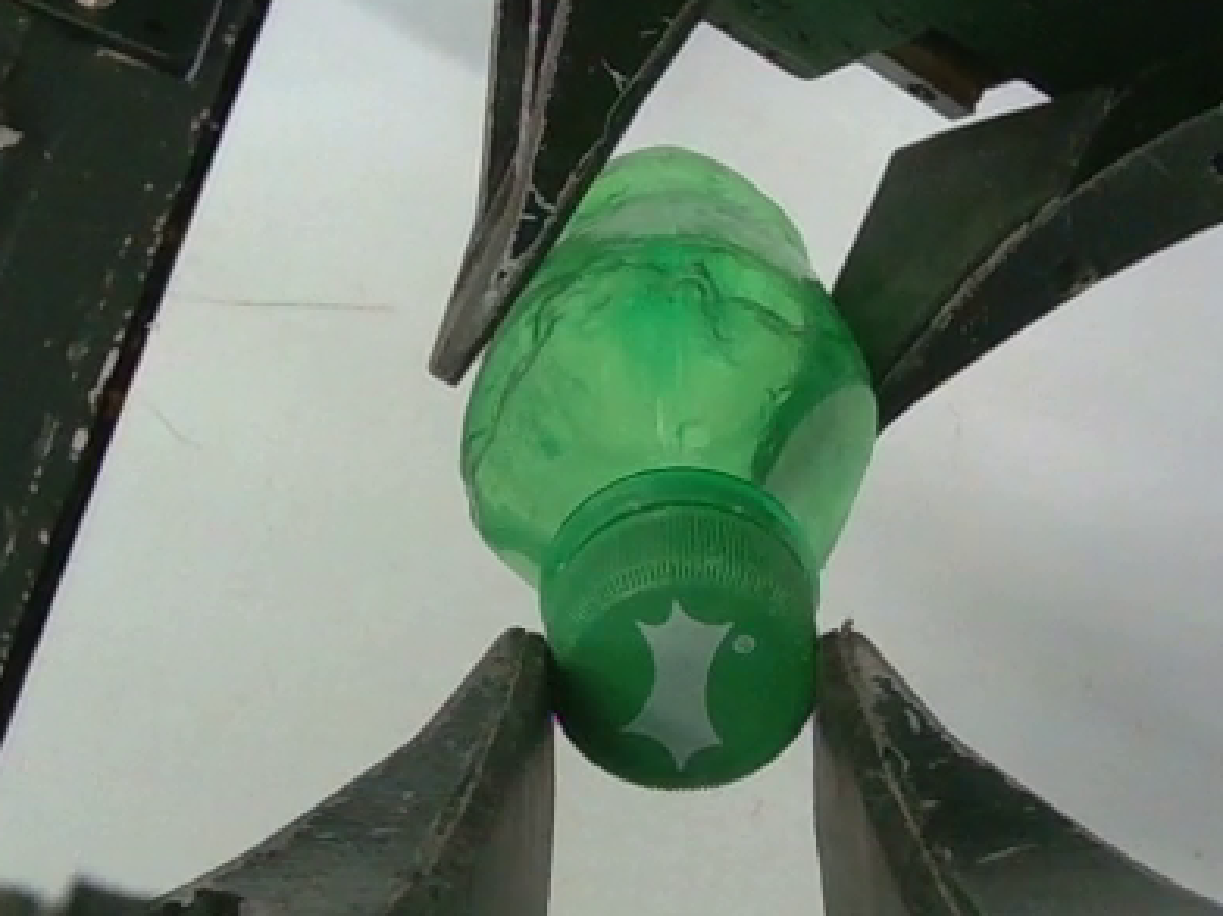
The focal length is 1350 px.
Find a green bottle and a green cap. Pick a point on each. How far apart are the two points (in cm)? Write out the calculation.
Green bottle: pixel (674, 417), depth ~ 16.4 cm
Green cap: pixel (674, 576), depth ~ 13.4 cm
Offset in the image plane ~ 1.8 cm
Depth offset = 16.4 - 13.4 = 3.0 cm
Straight-line distance = sqrt(offset in the image plane**2 + depth offset**2) = sqrt(1.8**2 + 3.0**2) = 3.5 cm
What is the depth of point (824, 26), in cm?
22.4
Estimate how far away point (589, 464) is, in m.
0.167
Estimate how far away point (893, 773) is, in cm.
10.0
